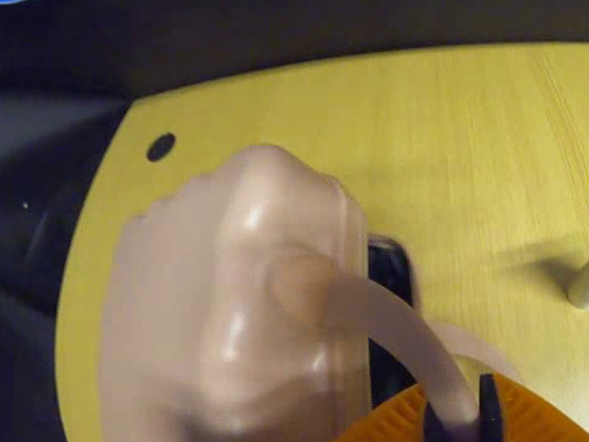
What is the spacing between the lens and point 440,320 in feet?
0.888

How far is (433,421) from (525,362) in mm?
188

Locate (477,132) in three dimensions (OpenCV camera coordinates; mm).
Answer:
(165, -95, 326)

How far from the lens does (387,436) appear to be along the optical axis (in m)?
0.100

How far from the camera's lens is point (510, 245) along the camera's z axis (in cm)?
27.4

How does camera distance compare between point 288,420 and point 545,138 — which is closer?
point 288,420

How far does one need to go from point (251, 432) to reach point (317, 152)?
29.5 cm

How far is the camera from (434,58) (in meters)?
0.384

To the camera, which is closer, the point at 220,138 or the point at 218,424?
the point at 218,424

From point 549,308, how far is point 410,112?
24.5cm

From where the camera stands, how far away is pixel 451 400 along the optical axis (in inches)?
4.06

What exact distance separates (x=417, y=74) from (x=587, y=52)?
0.212 meters

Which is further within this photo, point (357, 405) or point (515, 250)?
point (515, 250)

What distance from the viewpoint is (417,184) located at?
32.6cm

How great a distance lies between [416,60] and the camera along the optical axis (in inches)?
15.38

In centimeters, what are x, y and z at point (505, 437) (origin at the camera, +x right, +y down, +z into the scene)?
(5.1, 7.1, 8.4)

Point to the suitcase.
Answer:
(233, 330)

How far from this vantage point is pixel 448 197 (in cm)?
31.0
